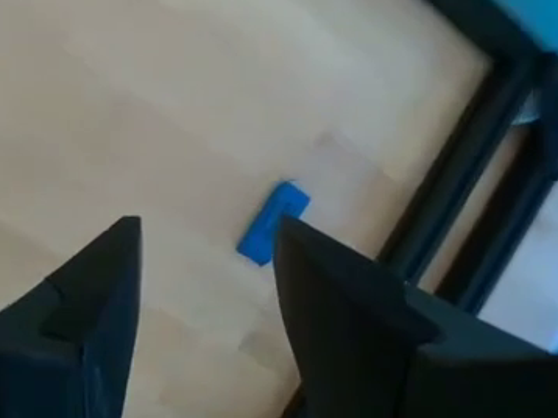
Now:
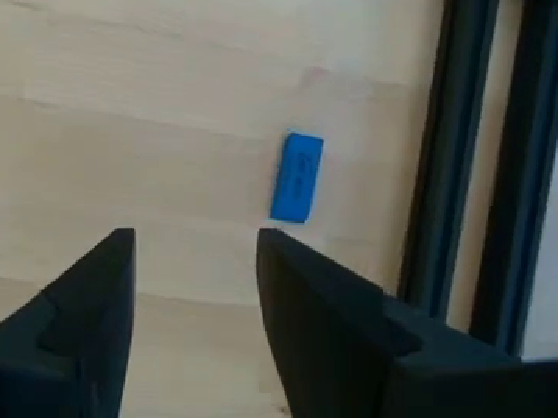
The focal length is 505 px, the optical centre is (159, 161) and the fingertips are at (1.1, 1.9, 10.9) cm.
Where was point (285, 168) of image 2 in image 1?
[266, 211]
